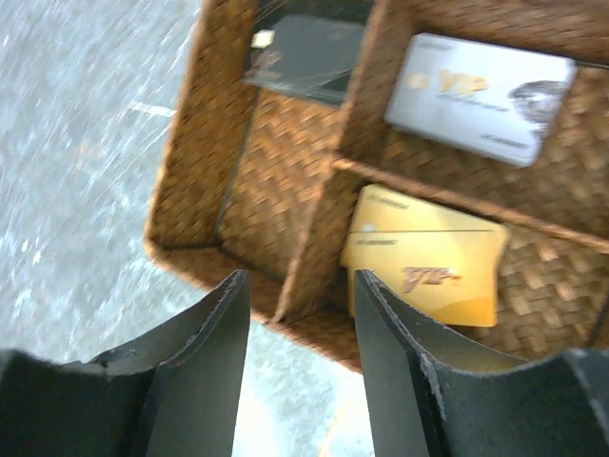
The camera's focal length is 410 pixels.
> Which is nearer to us in this shot, the surface at <24, 149> or the surface at <281, 152>?
surface at <281, 152>
> Report the depth value at the surface at <527, 250>. (in millimeters)
235
> whats closer to the camera the surface at <172, 369> or the surface at <558, 248>
surface at <172, 369>
> What's the distance from my viewpoint to the surface at <518, 248>, in millimeters?
237
> Check whether the distance from the camera to the surface at <279, 58> exceeds 100mm. Answer yes or no.
Yes.
